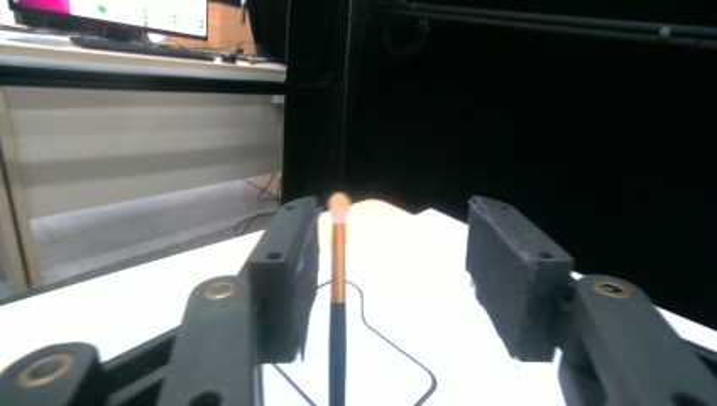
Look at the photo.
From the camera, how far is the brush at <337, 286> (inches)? around 6.1 inches
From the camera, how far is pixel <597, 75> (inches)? around 35.1 inches
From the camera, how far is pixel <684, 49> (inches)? around 31.2 inches
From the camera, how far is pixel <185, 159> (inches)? around 56.1 inches
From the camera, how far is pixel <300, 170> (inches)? around 52.1 inches
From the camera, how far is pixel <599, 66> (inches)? around 34.9 inches
